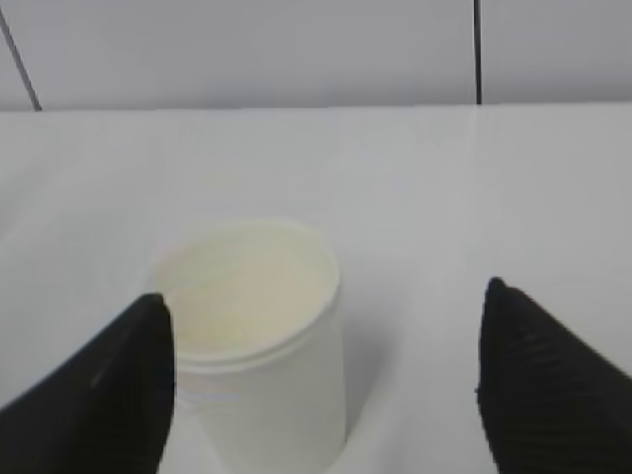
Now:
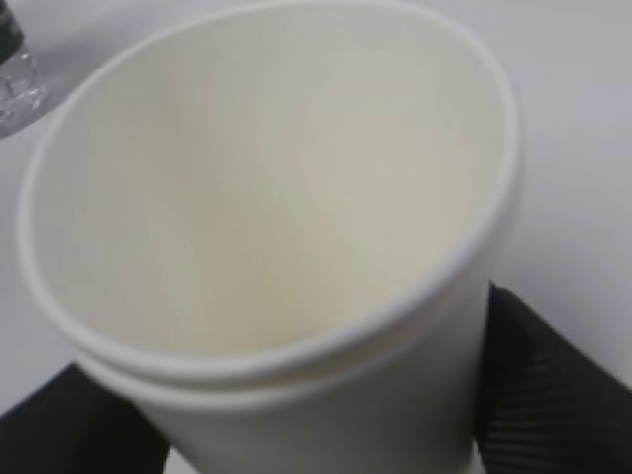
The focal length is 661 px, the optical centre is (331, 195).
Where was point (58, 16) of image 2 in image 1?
out of view
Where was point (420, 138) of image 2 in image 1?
[236, 276]
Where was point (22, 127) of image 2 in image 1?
out of view
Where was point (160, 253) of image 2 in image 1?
hidden
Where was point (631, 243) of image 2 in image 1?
[347, 303]
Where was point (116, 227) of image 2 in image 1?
hidden
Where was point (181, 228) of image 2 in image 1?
hidden
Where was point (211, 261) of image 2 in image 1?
hidden
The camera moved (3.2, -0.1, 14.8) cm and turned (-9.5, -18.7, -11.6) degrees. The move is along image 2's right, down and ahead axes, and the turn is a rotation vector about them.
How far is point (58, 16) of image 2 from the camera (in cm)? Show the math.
Same point in image 1: out of view, so can't triangulate
Depth ≈ 38.7 cm
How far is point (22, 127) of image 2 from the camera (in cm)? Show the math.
Same point in image 1: out of view, so can't triangulate
Depth ≈ 29.4 cm
